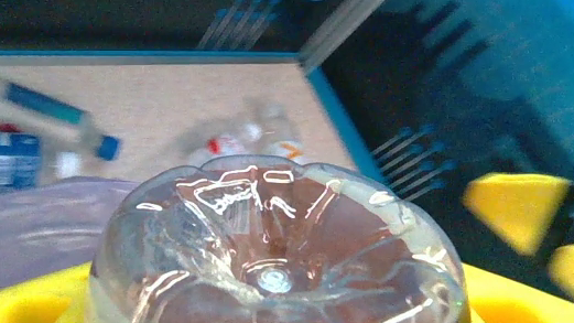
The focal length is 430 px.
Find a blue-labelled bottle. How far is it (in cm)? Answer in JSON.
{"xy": [7, 101], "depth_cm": 48.9}
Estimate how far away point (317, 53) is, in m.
0.93
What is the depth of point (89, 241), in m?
0.21
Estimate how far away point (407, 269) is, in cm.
6.8
